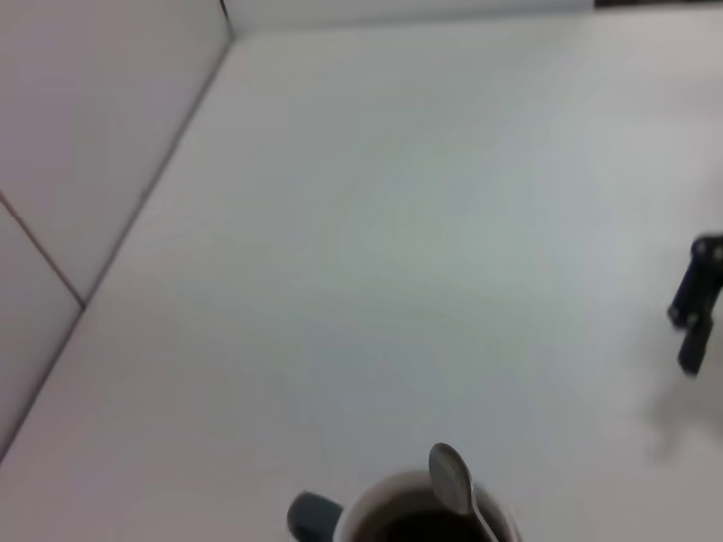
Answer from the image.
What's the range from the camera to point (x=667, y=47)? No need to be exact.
64cm

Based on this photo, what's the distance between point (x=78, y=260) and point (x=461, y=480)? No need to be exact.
36cm

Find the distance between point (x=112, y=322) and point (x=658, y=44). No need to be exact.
54cm

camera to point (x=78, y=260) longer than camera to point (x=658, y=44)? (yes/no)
no

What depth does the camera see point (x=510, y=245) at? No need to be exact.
51cm

